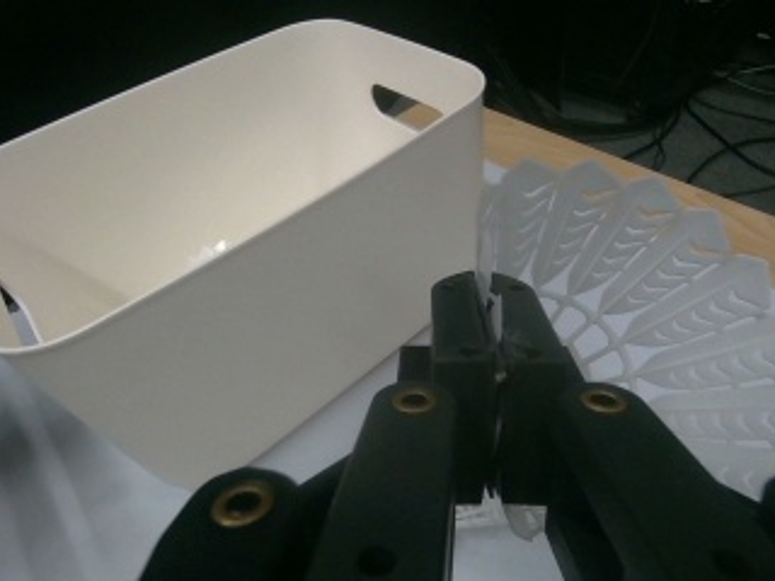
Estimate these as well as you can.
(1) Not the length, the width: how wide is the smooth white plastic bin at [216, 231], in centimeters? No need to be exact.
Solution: 23 cm
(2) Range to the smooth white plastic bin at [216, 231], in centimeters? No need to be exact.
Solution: 40 cm
